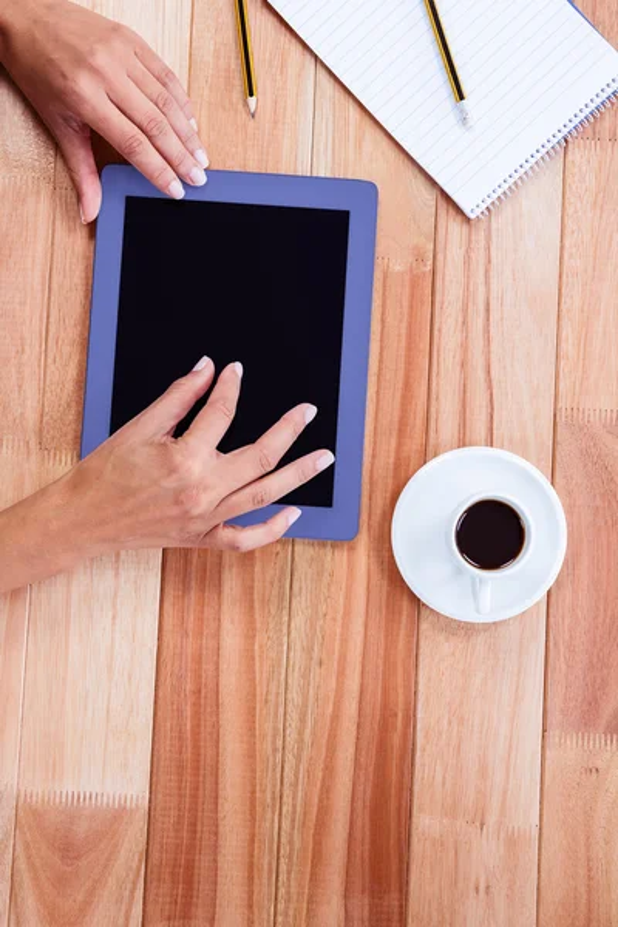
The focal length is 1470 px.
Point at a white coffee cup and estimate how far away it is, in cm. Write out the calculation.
Location: (490, 573)
Opposite edges: (479, 614), (498, 495)
Span in pixels = sqrt((498 - 479)^2 + (614 - 495)^2) = 121 px
Real span ≈ 7.8 cm
Depth = focal length * real span / span in pixels = 1470 * 7.8 / 121 = 94.8 cm
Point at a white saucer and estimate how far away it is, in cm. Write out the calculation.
Location: (434, 522)
Opposite edges: (393, 524), (566, 541)
Span in pixels = sqrt((566 - 393)^2 + (541 - 524)^2) = 174 px
Real span ≈ 11.6 cm
Depth = focal length * real span / span in pixels = 1470 * 11.6 / 174 = 98.0 cm
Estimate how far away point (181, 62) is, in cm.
101.5
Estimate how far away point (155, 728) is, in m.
1.014
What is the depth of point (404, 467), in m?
1.005
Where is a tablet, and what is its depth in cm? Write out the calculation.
Location: (240, 309)
Opposite edges: (122, 167), (357, 529)
Span in pixels = sqrt((357 - 122)^2 + (529 - 167)^2) = 432 px
Real span ≈ 29.2 cm
Depth = focal length * real span / span in pixels = 1470 * 29.2 / 432 = 99.4 cm
